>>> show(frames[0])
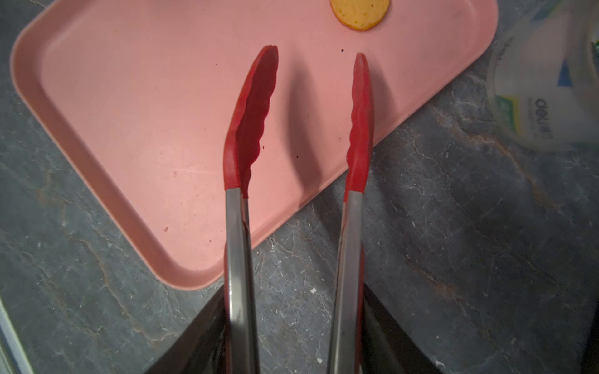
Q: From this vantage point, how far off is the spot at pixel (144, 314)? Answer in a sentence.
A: The scene depth at the spot at pixel (144, 314) is 0.168 m.
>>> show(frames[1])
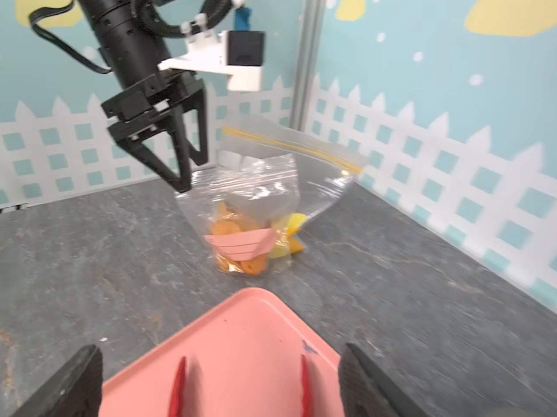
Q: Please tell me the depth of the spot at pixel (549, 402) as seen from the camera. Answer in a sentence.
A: The estimated depth of the spot at pixel (549, 402) from the camera is 0.336 m.
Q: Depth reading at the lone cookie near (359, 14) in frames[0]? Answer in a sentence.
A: The scene depth at the lone cookie near (359, 14) in frames[0] is 0.151 m.
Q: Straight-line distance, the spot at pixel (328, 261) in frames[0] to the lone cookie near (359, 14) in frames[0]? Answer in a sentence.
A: As the crow flies, the spot at pixel (328, 261) in frames[0] to the lone cookie near (359, 14) in frames[0] is 0.172 m.
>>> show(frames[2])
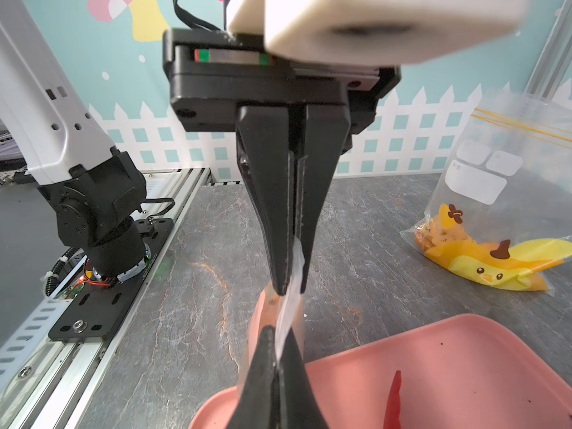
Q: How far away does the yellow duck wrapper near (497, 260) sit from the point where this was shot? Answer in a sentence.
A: The distance between the lens and the yellow duck wrapper near (497, 260) is 0.279 m.
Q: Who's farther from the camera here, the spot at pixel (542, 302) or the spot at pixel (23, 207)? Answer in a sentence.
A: Of the spot at pixel (542, 302) and the spot at pixel (23, 207), the camera is farther from the spot at pixel (23, 207).
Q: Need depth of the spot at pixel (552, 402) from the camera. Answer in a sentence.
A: The distance from the camera to the spot at pixel (552, 402) comes out to 0.206 m.
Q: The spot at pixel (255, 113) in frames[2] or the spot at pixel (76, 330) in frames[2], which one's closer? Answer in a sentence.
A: Looking at the spot at pixel (76, 330) in frames[2] and the spot at pixel (255, 113) in frames[2], what sits nearer the lens is the spot at pixel (255, 113) in frames[2].
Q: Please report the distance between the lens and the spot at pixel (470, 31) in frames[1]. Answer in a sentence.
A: The camera is separated from the spot at pixel (470, 31) in frames[1] by 0.471 m.
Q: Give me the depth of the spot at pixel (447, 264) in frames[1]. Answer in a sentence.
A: As far as I can tell, the spot at pixel (447, 264) in frames[1] is 0.473 m from the camera.
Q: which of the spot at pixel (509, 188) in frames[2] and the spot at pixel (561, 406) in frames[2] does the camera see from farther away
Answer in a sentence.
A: Comparing the spot at pixel (561, 406) in frames[2] and the spot at pixel (509, 188) in frames[2], the more distant object is the spot at pixel (509, 188) in frames[2].
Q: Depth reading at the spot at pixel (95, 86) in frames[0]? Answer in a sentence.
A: The camera is separated from the spot at pixel (95, 86) in frames[0] by 0.162 m.
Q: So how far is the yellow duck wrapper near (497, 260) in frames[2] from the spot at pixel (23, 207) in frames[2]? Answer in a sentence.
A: A string stretched from the yellow duck wrapper near (497, 260) in frames[2] to the spot at pixel (23, 207) in frames[2] would measure 0.786 m.
